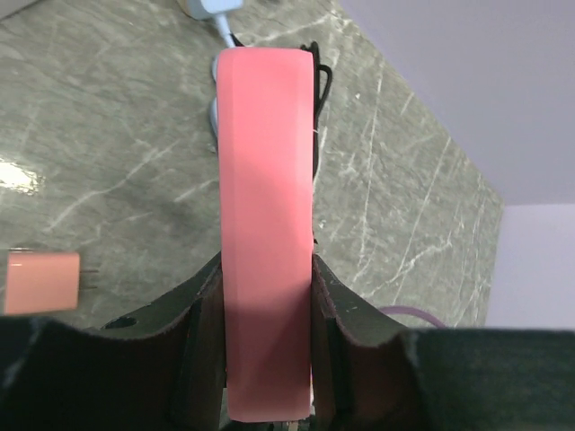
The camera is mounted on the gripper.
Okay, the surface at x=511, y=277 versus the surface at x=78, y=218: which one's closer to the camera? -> The surface at x=78, y=218
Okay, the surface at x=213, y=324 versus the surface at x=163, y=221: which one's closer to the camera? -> The surface at x=213, y=324
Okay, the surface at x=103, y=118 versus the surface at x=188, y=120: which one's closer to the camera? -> The surface at x=103, y=118
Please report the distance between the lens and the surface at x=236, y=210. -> 10.8 cm
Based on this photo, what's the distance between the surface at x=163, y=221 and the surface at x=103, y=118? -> 9.9 cm
